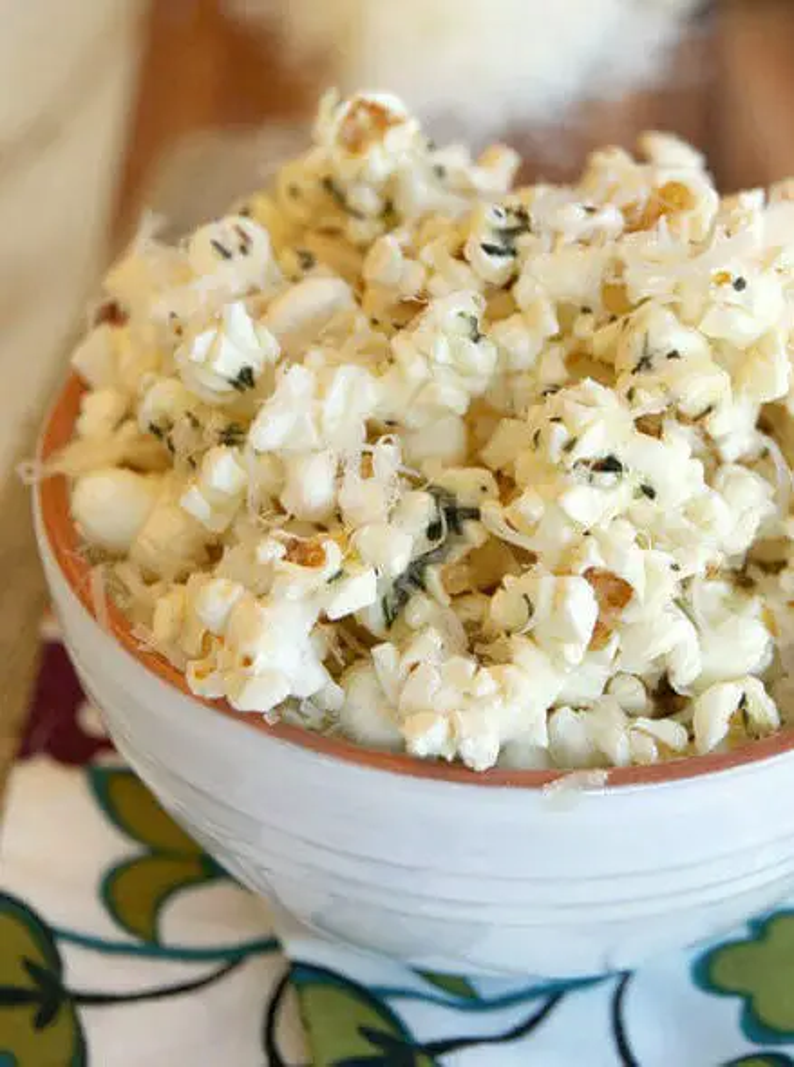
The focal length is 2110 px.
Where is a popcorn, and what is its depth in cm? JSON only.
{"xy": [226, 357], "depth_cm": 43.0}
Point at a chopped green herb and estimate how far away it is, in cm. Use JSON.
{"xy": [431, 556], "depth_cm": 41.5}
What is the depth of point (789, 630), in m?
0.424
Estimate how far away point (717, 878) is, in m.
0.406
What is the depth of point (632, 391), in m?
0.413
